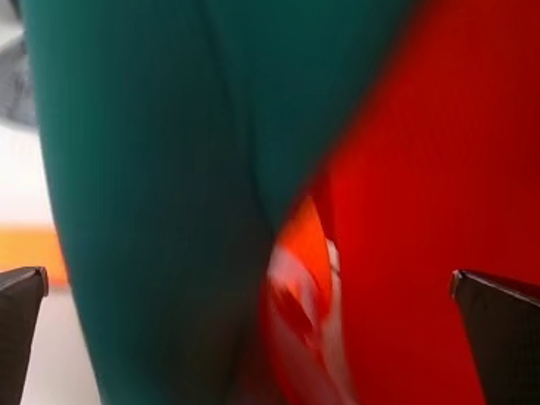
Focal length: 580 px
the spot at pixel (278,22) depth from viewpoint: 0.062 m
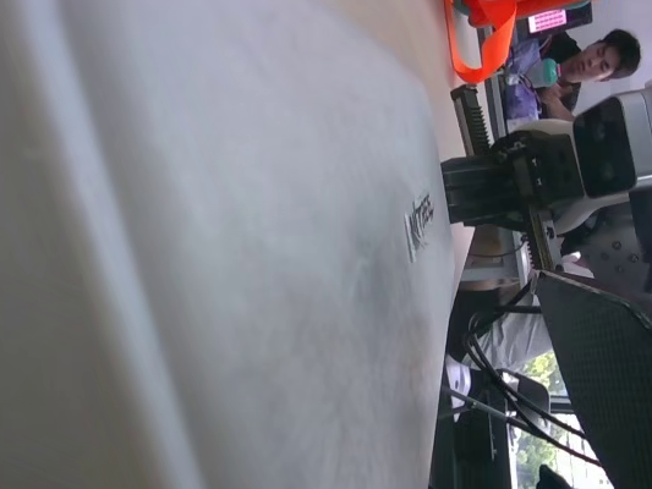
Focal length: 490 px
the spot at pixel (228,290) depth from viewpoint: 0.071 m
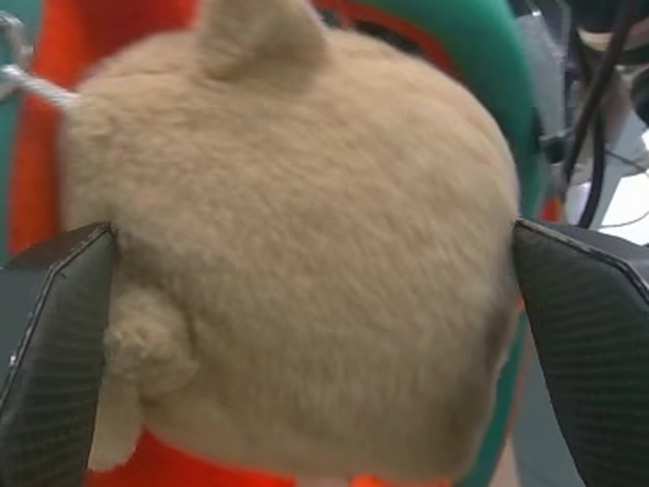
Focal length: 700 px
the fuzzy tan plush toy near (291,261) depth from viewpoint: 0.092 m
